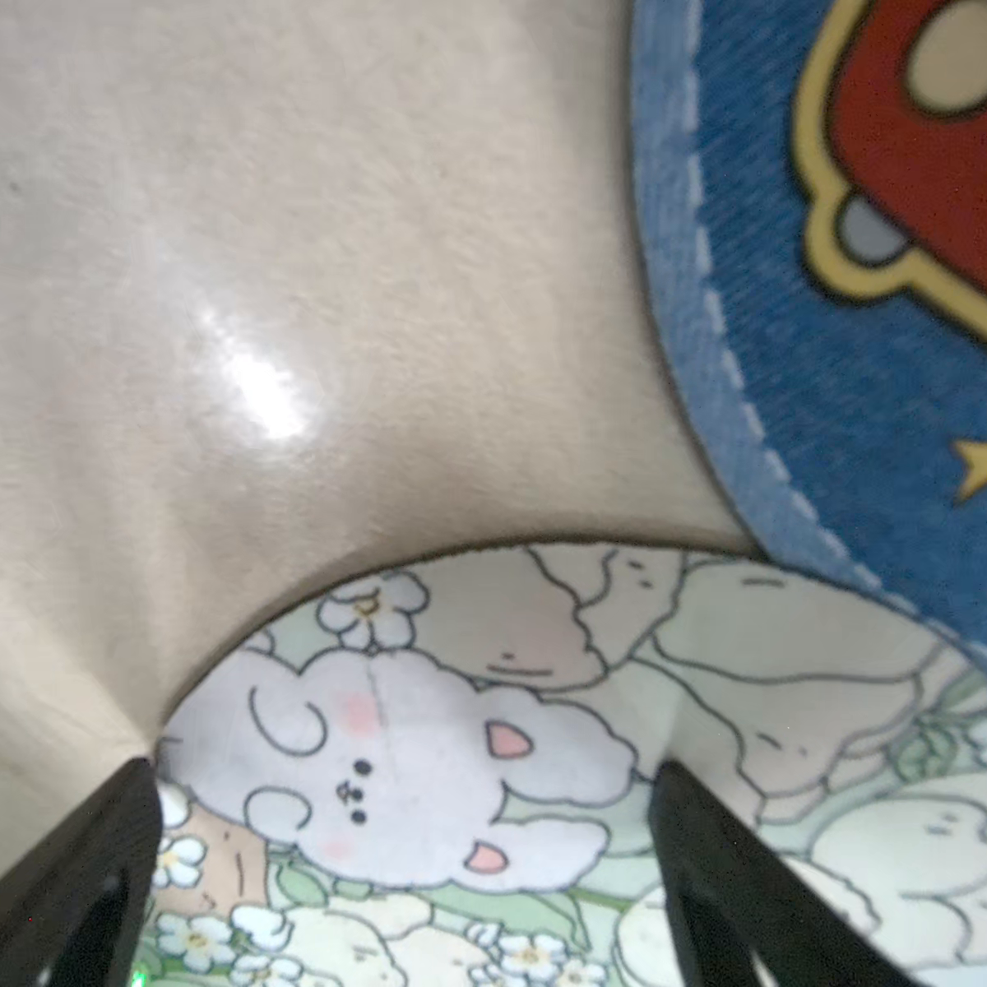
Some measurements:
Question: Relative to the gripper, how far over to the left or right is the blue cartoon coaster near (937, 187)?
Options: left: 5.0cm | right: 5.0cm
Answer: right: 5.0cm

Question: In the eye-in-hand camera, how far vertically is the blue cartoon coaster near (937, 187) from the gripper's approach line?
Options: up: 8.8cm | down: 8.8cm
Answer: up: 8.8cm

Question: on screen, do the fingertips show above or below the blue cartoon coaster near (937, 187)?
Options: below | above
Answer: below

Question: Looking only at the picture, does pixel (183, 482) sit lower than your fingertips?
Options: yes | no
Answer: no

